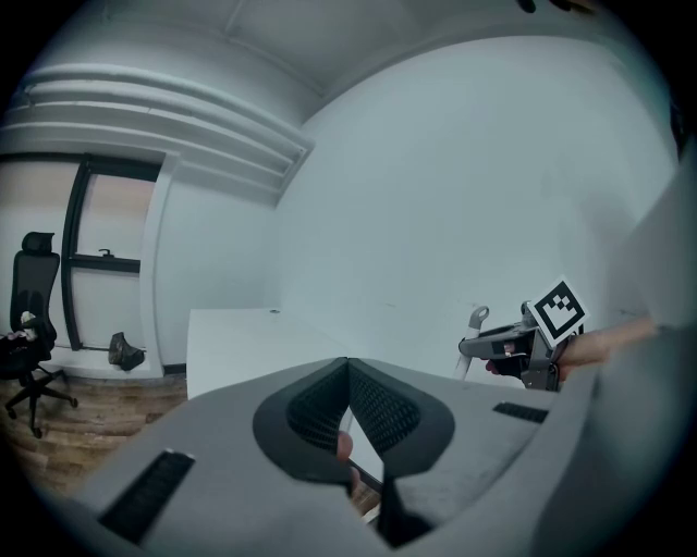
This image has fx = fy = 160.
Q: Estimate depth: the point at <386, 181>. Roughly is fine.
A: 65cm.
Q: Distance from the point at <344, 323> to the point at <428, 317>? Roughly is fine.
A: 38cm.
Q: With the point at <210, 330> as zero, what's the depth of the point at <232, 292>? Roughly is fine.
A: 72cm.
